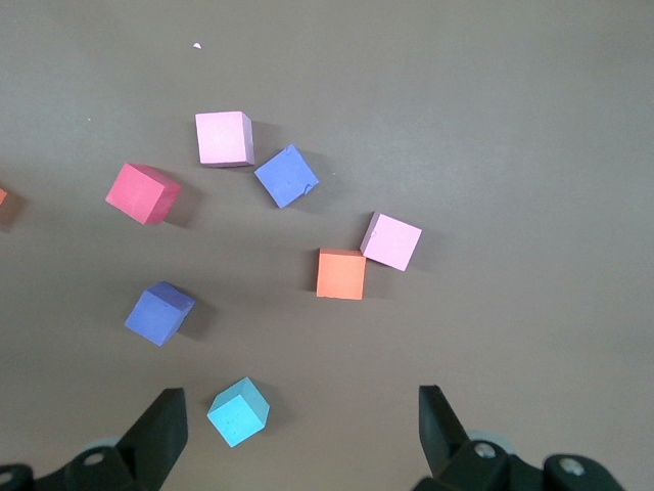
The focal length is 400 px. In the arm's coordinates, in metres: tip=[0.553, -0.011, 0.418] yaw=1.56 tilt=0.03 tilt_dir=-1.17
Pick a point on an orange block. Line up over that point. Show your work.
Orange block: pixel (341, 268)
Where the gripper would land: (325, 257)
Gap right in the picture ≈ 0.021 m
Gap up in the picture ≈ -0.015 m
Picture right, in the arm's axes = (cos(yaw), sin(yaw)) = (cos(1.56), sin(1.56)) = (0.011, 1.000)
Picture up, in the arm's axes = (-sin(yaw), cos(yaw)) = (-1.000, 0.011)
Move = gap right × picture right + gap up × picture up = 0.021 × (0.011, 1.000) + (-0.015) × (-1.000, 0.011) = (0.015, 0.021) m
New position = tip + move = (0.553, -0.011) + (0.015, 0.021) = (0.568, 0.010) m
Length of the move = √(0.015² + 0.021²) = 0.026 m
Lined up already (within 0.02 m)? 0.026 ≥ 0.02, so no
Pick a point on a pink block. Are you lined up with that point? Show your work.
Pink block: pixel (389, 242)
Where the gripper would land: (325, 257)
Gap right in the picture ≈ 0.084 m
Gap up in the picture ≈ 0.019 m
Picture right, in the arm's axes = (cos(yaw), sin(yaw)) = (cos(1.56), sin(1.56)) = (0.011, 1.000)
Picture up, in the arm's axes = (-sin(yaw), cos(yaw)) = (-1.000, 0.011)
Move = gap right × picture right + gap up × picture up = 0.084 × (0.011, 1.000) + 0.019 × (-1.000, 0.011) = (-0.018, 0.084) m
New position = tip + move = (0.553, -0.011) + (-0.018, 0.084) = (0.535, 0.073) m
Length of the move = √((-0.018)² + 0.084²) = 0.086 m
Lined up (within 0.02 m)? 0.086 ≥ 0.02, so no
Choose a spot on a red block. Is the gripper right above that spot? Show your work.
Red block: pixel (141, 191)
Where the gripper would land: (325, 257)
Gap right in the picture ≈ -0.240 m
Gap up in the picture ≈ 0.088 m
Picture right, in the arm's axes = (cos(yaw), sin(yaw)) = (cos(1.56), sin(1.56)) = (0.011, 1.000)
Picture up, in the arm's axes = (-sin(yaw), cos(yaw)) = (-1.000, 0.011)
Move = gap right × picture right + gap up × picture up = -0.240 × (0.011, 1.000) + 0.088 × (-1.000, 0.011) = (-0.091, -0.239) m
New position = tip + move = (0.553, -0.011) + (-0.091, -0.239) = (0.462, -0.250) m
Length of the move = √((-0.091)² + (-0.239)²) = 0.256 m
Lined up (within 0.02 m)? 0.256 ≥ 0.02, so no
